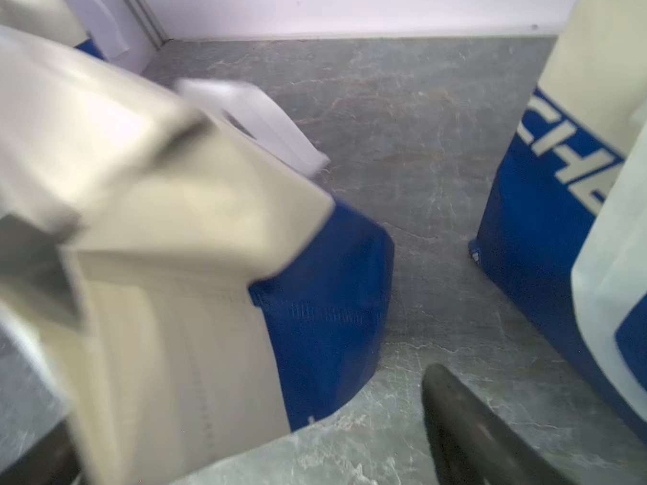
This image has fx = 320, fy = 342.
**Question:** How far must I translate sideways so my jaws align with the bag at pixel (615, 269) (meters)? Roughly is fine. Answer in a sentence.
**Answer:** Compared with the fingertips, the bag at pixel (615, 269) sits off to the side by 0.15 meters to the right.

**Question:** Suppose you drive the end effector forward by 0.03 meters. Would you still come up short of the bag at pixel (615, 269)?
**Answer:** Yes.

